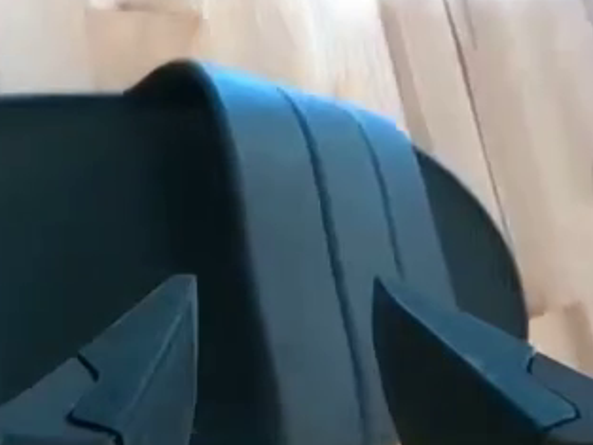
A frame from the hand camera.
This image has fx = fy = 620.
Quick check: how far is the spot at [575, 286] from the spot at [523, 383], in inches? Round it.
Measured point to point, the spot at [575, 286] and the spot at [523, 383] are 10 in apart.

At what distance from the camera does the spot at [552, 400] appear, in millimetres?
The distance between the lens and the spot at [552, 400] is 68 mm.

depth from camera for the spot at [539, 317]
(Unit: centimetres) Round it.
The camera is separated from the spot at [539, 317] by 29 cm.

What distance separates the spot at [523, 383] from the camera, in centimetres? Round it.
The camera sees the spot at [523, 383] at a depth of 7 cm.

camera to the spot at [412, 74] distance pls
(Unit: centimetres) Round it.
The range from the camera to the spot at [412, 74] is 28 cm.

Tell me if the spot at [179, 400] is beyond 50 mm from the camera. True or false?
True

